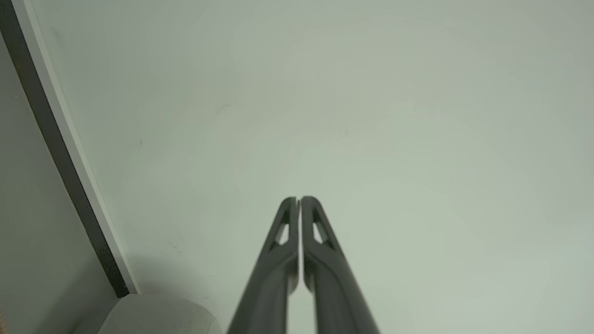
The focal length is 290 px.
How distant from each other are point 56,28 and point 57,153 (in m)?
0.253

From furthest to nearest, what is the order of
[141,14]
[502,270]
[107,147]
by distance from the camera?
[502,270] → [107,147] → [141,14]

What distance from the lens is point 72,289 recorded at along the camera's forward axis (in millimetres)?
640

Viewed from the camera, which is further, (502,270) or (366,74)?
(502,270)

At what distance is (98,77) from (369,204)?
60.7 centimetres

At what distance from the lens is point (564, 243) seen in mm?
723

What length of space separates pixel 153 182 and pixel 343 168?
42.1 cm

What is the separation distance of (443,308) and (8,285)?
3.444 ft

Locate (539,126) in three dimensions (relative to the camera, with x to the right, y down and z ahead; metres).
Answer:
(0.487, -0.082, 0.583)

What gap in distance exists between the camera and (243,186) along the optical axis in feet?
2.124

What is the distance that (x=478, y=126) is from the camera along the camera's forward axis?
58.6 centimetres

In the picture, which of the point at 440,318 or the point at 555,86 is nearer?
the point at 555,86

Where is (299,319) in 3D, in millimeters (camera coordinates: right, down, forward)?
(7, 433, 798)

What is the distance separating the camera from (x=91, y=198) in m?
0.643

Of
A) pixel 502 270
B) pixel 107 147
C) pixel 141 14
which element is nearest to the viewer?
pixel 141 14

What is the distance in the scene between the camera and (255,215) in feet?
2.244

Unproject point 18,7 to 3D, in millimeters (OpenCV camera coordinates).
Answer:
(-465, -268, 464)

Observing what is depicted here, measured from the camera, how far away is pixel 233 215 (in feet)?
2.241

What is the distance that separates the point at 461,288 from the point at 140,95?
936mm

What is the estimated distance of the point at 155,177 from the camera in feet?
2.078

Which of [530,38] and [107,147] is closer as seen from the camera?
[530,38]

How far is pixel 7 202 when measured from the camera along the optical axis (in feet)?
1.619

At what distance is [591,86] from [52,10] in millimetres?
987
